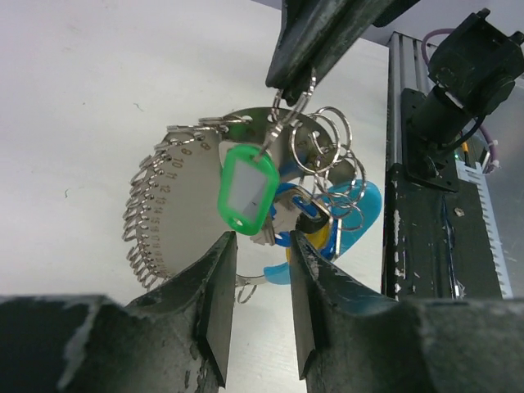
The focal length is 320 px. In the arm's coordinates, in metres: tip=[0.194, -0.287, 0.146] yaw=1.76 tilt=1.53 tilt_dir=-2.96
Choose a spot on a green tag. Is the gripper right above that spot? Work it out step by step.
Green tag: pixel (250, 183)
Going straight down, the gripper lands at: (262, 237)
Offset right in the image ≈ -0.010 m
Offset up in the image ≈ -0.005 m, ignoring height (the point only appears above the landing spot because of the viewpoint)
Image right, in the arm's axes = (cos(yaw), sin(yaw)) = (cos(1.76), sin(1.76)) = (-0.188, 0.982)
Image up, in the arm's axes = (-sin(yaw), cos(yaw)) = (-0.982, -0.188)
Move = offset right × image right + offset up × image up = -0.010 × (-0.188, 0.982) + (-0.005) × (-0.982, -0.188) = (0.007, -0.009) m
New position = tip + move = (0.194, -0.287) + (0.007, -0.009) = (0.201, -0.296) m
Length of the move = √(0.007² + (-0.009)²) = 0.011 m
Lined up (within 0.02 m)? 0.011 < 0.02, so yes
